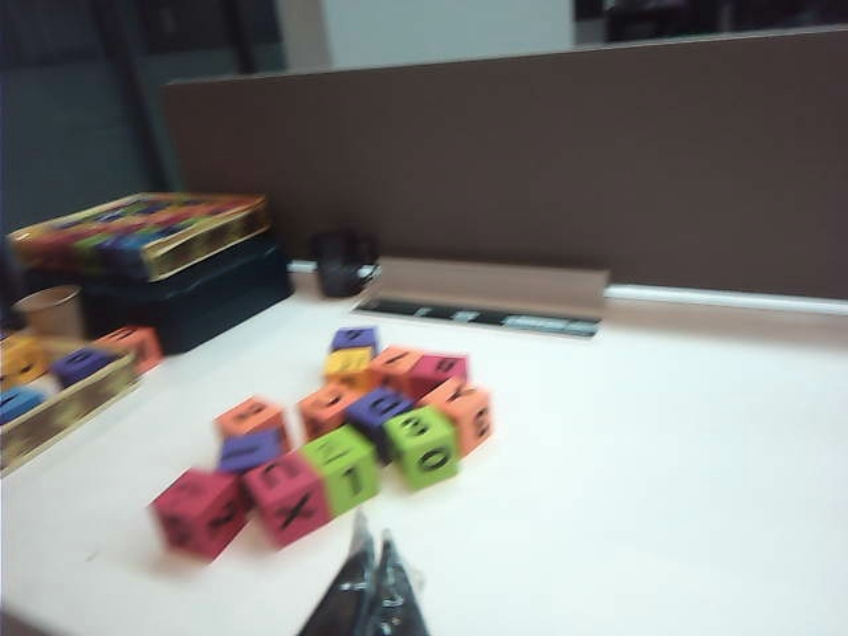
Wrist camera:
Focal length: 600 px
Does the scattered letter blocks surpass 4 inches in width? Return a boolean.
False

